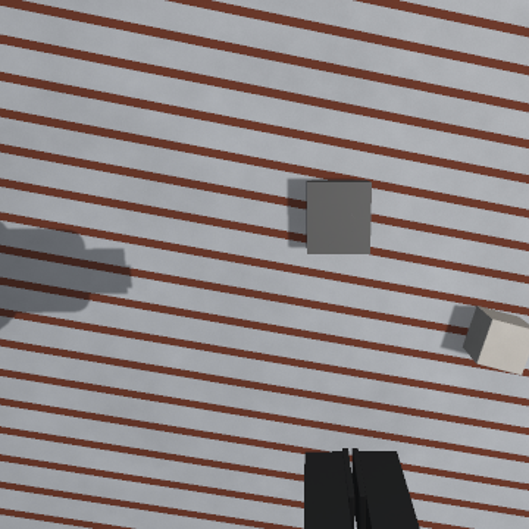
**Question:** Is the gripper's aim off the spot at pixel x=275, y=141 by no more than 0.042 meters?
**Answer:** Nope

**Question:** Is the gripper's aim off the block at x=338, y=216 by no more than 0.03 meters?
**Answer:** Nope

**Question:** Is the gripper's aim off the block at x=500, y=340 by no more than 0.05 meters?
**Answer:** Nope

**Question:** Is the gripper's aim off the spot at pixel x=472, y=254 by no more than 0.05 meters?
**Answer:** Nope

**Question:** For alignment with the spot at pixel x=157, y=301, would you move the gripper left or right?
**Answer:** Left

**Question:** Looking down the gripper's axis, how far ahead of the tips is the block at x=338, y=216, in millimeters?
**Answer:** Roughly 184 millimeters

